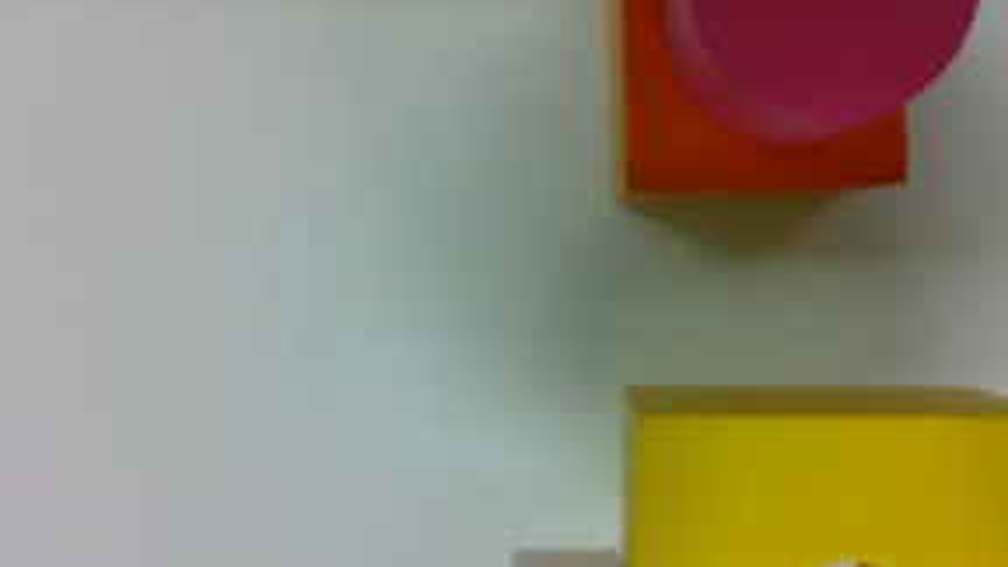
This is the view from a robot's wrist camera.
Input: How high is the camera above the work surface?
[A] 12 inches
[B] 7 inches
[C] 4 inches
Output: [B] 7 inches
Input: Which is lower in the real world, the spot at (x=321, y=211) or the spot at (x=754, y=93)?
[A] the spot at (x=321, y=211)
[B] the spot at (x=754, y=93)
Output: [A] the spot at (x=321, y=211)
